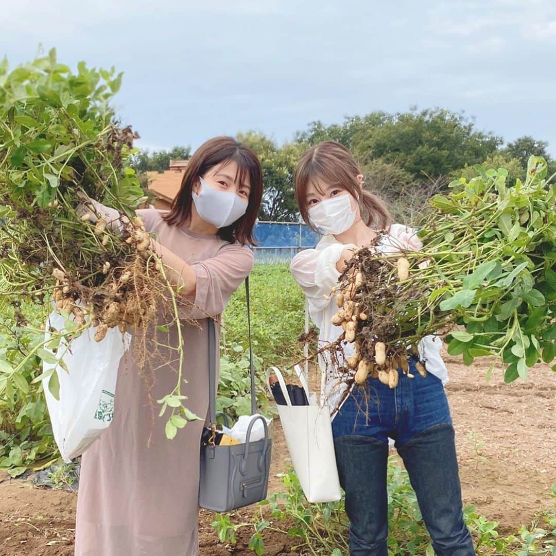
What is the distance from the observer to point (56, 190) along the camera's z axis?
4.49 ft

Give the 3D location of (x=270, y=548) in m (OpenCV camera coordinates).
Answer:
(-0.03, 1.02, 2.41)

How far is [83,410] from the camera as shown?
158cm

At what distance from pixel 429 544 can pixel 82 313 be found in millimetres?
1480

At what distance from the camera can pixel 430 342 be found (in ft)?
5.97

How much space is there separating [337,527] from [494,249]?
1.42 metres

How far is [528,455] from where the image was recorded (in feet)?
12.0

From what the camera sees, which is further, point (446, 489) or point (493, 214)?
point (446, 489)

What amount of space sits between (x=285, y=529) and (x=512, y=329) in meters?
1.56

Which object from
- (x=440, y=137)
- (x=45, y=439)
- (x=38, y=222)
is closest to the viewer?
(x=38, y=222)

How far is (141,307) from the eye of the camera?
1371mm

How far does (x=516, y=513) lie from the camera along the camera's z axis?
278cm

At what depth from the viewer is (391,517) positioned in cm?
225

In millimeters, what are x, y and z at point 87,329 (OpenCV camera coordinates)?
(-427, 115, 1434)

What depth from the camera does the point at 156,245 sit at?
4.88 feet

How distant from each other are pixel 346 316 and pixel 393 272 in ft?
0.48

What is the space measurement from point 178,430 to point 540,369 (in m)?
4.62

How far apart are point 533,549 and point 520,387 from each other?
119 inches

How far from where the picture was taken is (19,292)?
149 centimetres

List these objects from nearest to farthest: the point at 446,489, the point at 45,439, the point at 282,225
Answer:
the point at 446,489 → the point at 45,439 → the point at 282,225

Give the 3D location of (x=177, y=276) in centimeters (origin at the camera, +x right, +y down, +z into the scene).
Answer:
(-24, 0, 155)

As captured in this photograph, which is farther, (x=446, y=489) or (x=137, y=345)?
(x=446, y=489)

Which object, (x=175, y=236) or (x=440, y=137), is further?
(x=440, y=137)
